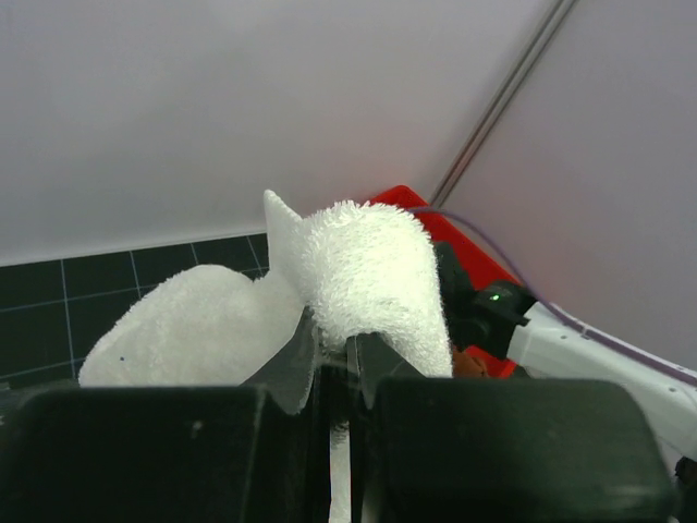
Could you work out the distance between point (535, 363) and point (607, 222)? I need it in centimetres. About 47 centimeters apart.
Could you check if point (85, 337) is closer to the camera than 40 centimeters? No.
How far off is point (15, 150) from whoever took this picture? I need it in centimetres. Estimated at 55 centimeters.
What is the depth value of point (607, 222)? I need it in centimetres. Approximately 77 centimeters.
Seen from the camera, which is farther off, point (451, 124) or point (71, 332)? Point (451, 124) is more distant.
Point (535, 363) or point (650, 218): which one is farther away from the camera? The more distant is point (650, 218).
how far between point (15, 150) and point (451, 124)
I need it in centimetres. Approximately 75 centimeters.
